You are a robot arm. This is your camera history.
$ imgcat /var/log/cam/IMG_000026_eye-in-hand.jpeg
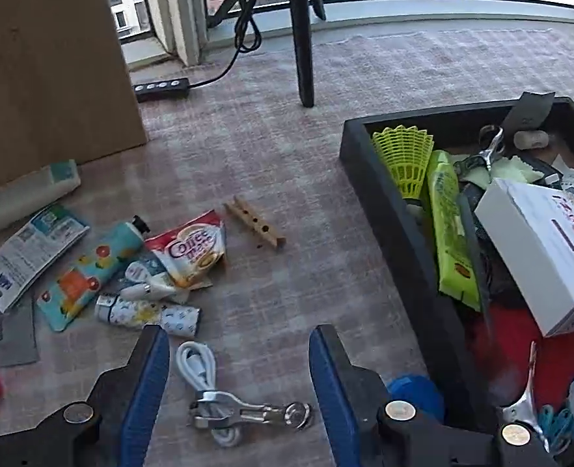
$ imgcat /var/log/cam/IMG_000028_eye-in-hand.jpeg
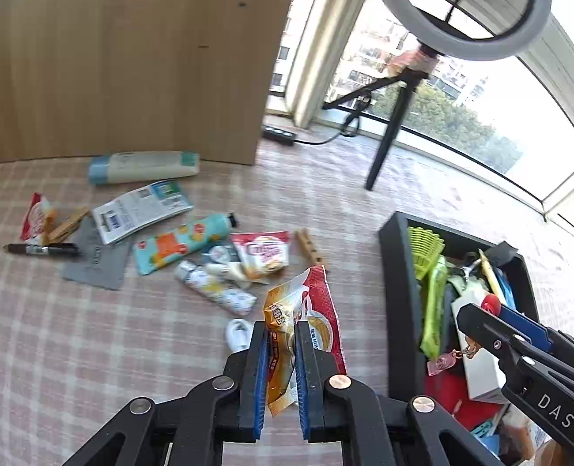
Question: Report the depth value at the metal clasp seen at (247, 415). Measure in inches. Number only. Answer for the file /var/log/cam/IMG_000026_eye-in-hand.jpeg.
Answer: 9.0

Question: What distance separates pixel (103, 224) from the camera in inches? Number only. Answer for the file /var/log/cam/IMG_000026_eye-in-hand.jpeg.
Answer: 12.4

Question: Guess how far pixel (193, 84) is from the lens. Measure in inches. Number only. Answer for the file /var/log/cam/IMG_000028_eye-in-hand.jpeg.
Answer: 10.2

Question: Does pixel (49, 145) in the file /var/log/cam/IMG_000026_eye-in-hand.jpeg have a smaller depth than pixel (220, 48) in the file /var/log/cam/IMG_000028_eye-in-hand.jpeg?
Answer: no

